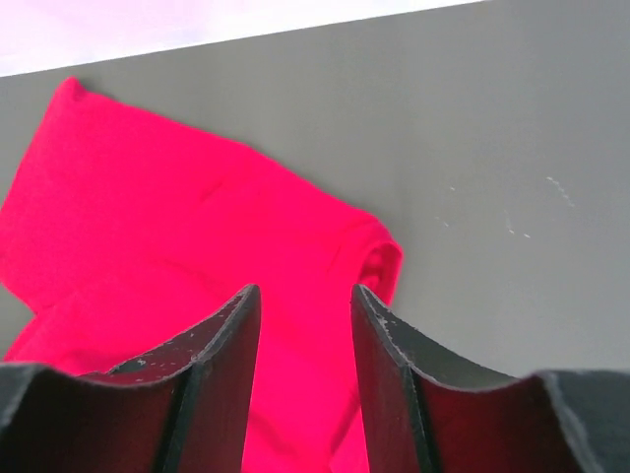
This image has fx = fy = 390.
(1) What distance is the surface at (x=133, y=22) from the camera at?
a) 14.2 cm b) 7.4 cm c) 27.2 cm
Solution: c)
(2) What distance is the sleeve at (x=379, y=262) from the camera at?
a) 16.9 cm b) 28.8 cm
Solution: b)
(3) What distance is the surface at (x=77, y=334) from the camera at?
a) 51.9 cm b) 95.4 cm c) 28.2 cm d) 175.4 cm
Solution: c)
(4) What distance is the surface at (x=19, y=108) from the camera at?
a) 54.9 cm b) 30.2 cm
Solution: b)
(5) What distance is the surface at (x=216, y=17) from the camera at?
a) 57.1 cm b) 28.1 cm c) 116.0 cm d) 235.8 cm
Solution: b)
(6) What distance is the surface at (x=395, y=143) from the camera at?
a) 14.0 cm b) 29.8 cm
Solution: b)
